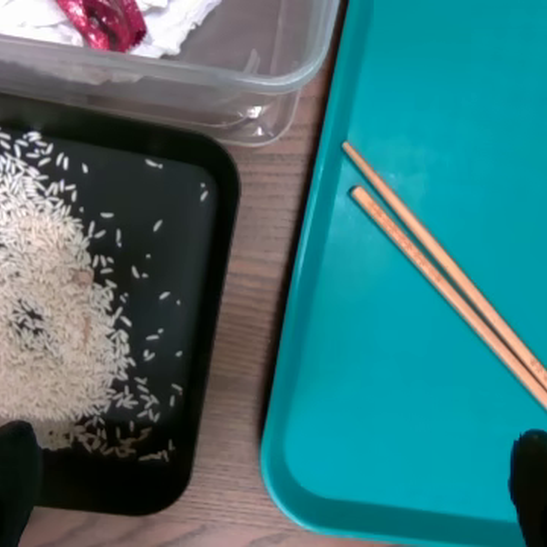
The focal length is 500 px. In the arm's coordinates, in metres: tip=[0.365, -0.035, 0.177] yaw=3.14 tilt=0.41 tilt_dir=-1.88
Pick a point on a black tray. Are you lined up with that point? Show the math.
Black tray: pixel (202, 303)
Going straight down, the gripper lands at: (233, 312)
Offset right in the picture ≈ -0.017 m
Offset up in the picture ≈ 0.006 m
Picture right, in the arm's axes = (cos(yaw), sin(yaw)) = (cos(3.14), sin(3.14)) = (-1.000, 0.002)
Picture up, in the arm's axes = (-sin(yaw), cos(yaw)) = (-0.002, -1.000)
Move = offset right × picture right + offset up × picture up = -0.017 × (-1.000, 0.002) + 0.006 × (-0.002, -1.000) = (0.017, -0.006) m
New position = tip + move = (0.365, -0.035) + (0.017, -0.006) = (0.382, -0.041) m
Length of the move = √(0.017² + (-0.006)²) = 0.018 m
Lined up (within 0.02 m)? 0.018 < 0.02, so yes
